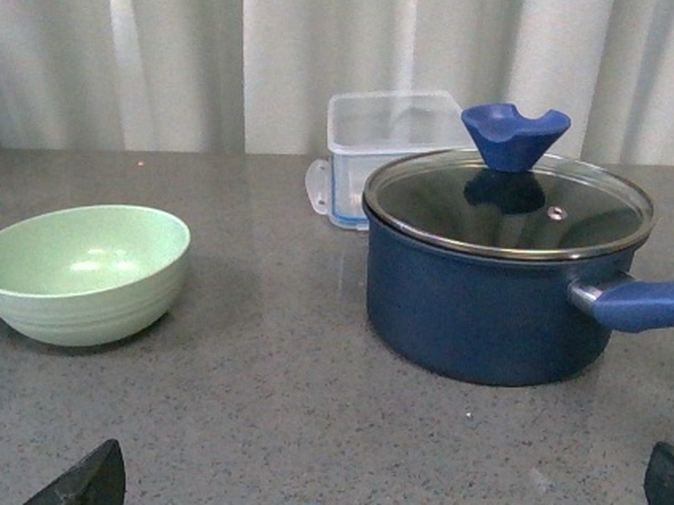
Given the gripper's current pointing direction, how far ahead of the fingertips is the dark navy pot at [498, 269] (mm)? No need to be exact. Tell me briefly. Approx. 215 mm.
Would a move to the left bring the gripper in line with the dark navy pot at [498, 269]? no
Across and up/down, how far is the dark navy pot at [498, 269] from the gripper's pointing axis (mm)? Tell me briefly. Move the gripper 81 mm right and 71 mm down.
